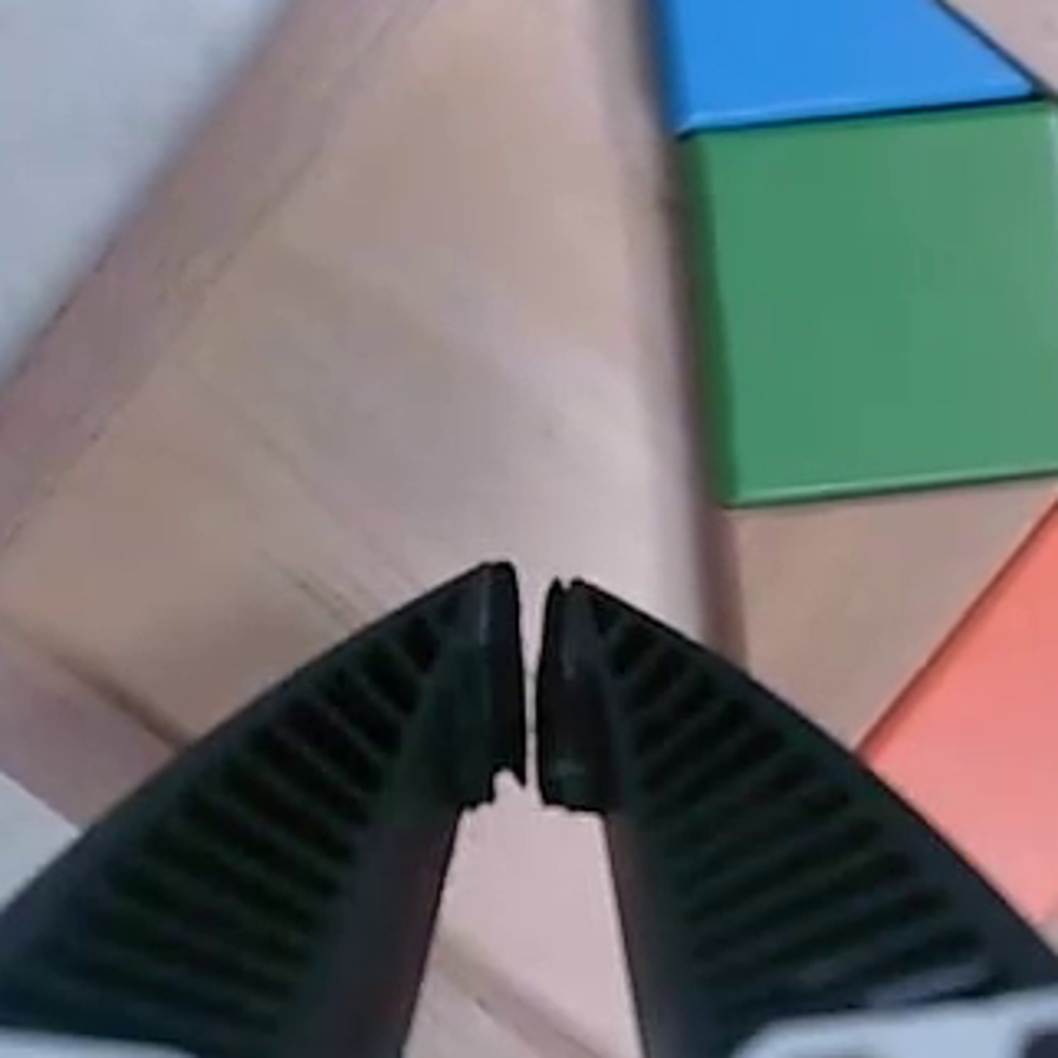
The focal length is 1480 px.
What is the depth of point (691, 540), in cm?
14.6
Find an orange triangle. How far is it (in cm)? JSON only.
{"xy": [993, 740], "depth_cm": 14.1}
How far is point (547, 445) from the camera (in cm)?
14.5
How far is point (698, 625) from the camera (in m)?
0.15
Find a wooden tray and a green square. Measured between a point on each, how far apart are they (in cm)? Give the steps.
Wooden tray: pixel (372, 356), depth: about 14.4 cm
Green square: pixel (882, 257), depth: about 13.9 cm
Gap across the image: about 4.9 cm
Depth gap = 14.4 - 13.9 = 0.5 cm
Straight-line distance = sqrt(gap across the image^2 + depth gap^2) = sqrt(4.9^2 + 0.5^2) = 4.9 cm
